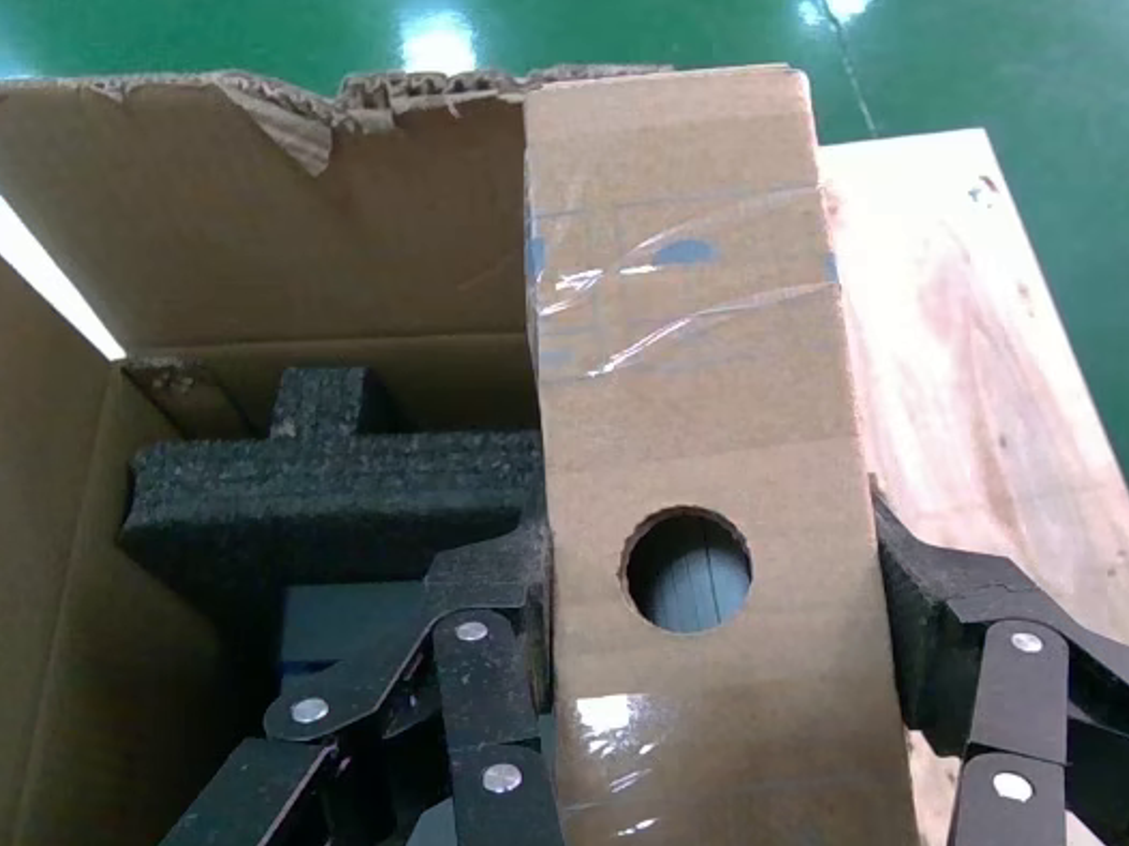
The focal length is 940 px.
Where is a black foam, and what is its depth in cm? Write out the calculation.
Location: (331, 501)
Opposite edges: (279, 397), (379, 580)
Apparent span = √((379 - 279)² + (580 - 397)²) = 209 px
Actual span ≈ 9.9 cm
Depth = focal length · actual span / apparent span = 940 · 9.9 / 209 = 44.5 cm
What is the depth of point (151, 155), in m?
0.333
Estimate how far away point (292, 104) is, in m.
0.323
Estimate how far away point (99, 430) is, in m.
0.416
